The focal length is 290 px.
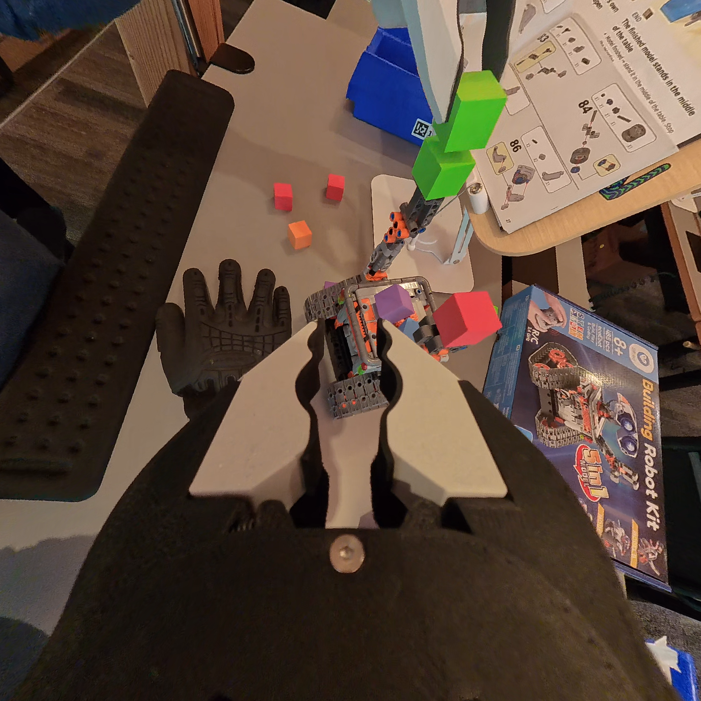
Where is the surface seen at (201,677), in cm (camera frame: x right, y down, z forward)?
(-1.9, 4.2, 3.8)

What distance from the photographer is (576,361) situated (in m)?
0.40

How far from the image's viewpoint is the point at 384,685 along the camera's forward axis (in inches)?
1.46

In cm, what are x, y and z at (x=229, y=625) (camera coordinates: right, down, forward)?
(-1.7, 3.9, 4.2)

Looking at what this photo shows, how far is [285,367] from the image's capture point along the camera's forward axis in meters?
0.10

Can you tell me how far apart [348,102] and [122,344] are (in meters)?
0.59

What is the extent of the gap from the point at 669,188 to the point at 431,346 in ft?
0.77

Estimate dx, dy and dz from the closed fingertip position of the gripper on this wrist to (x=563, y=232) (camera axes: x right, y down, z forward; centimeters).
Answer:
(19.2, -9.2, 11.3)

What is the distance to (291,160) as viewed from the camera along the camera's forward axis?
0.48 meters

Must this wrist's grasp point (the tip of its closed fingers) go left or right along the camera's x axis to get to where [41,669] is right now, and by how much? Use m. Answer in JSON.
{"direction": "left", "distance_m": 0.044}

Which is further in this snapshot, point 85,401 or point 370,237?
point 370,237

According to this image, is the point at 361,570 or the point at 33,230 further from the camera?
the point at 33,230

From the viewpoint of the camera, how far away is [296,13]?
0.62 metres

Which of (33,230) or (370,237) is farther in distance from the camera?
(33,230)

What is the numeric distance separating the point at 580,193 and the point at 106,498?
520 mm

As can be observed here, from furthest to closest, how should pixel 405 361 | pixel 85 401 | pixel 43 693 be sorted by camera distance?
pixel 85 401
pixel 405 361
pixel 43 693

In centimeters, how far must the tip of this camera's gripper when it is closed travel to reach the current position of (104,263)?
34.6

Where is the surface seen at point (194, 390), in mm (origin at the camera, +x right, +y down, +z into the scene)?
(-171, 44, 321)

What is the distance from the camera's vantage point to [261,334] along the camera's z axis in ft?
1.14

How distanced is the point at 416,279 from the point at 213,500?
11.54 inches

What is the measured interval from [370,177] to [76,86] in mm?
2369

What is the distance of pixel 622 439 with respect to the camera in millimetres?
375

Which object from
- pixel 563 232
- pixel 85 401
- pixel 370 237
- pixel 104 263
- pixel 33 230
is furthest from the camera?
pixel 33 230

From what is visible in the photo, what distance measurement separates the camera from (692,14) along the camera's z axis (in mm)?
237

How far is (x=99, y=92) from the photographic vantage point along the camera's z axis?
5.689ft

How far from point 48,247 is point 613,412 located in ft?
4.07

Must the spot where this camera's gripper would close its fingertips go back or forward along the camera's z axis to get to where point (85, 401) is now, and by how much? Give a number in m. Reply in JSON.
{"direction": "forward", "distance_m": 0.139}
